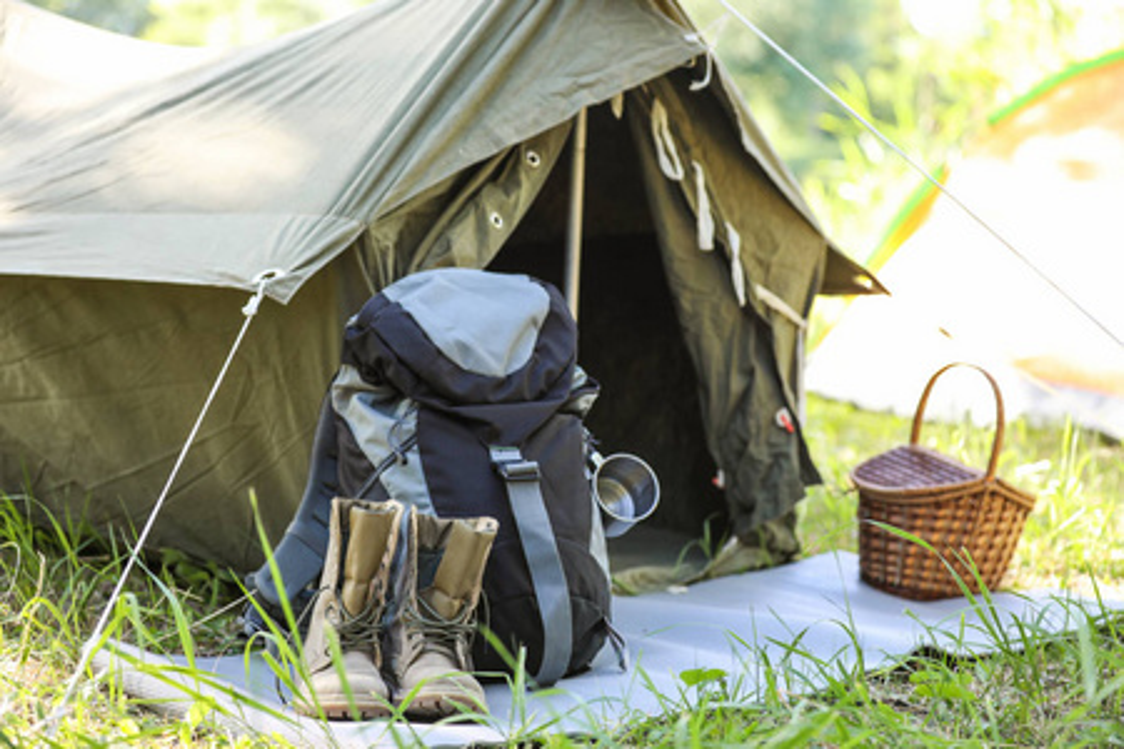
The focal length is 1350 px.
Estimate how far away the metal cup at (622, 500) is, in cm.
238.9
